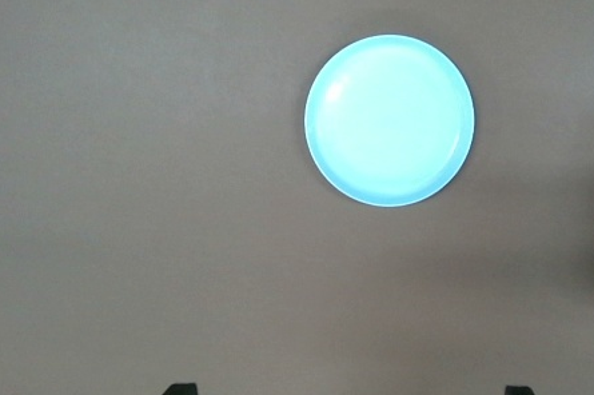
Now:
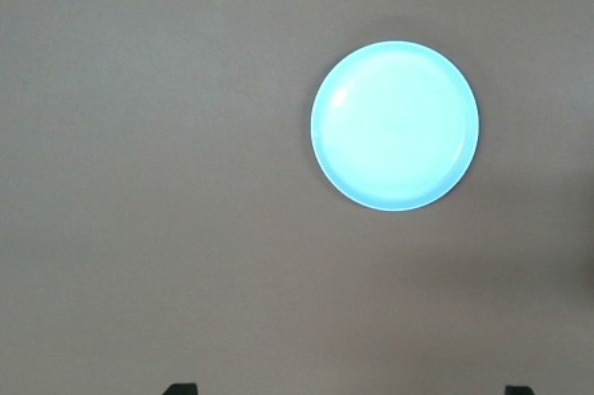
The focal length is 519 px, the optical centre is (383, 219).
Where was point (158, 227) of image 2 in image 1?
[152, 225]
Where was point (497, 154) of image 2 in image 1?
[493, 148]
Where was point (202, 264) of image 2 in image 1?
[197, 262]
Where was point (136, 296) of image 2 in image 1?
[132, 295]
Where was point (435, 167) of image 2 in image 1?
[431, 162]
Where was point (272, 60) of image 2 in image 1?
[265, 56]
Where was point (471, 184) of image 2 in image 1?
[468, 179]
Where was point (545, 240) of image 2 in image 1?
[542, 235]
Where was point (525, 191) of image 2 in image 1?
[521, 185]
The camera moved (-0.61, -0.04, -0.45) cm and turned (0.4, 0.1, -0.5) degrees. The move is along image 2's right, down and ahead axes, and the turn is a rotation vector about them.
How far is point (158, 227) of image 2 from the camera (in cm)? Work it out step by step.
In image 1: (152, 225)
Lens distortion: small
With the camera's turn undone = (152, 225) rotated by (-0.4, -0.1, 0.5) degrees = (151, 227)
Shift in x = 151 - 158 = -7 px, too small to triangulate
Estimated depth ≈ 60.7 cm
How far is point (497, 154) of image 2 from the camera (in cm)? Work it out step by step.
In image 1: (493, 148)
Lens distortion: small
With the camera's turn undone = (493, 148) rotated by (-0.4, -0.1, 0.5) degrees = (493, 153)
Shift in x = 493 - 497 = -4 px, too small to triangulate
Estimated depth ≈ 60.0 cm
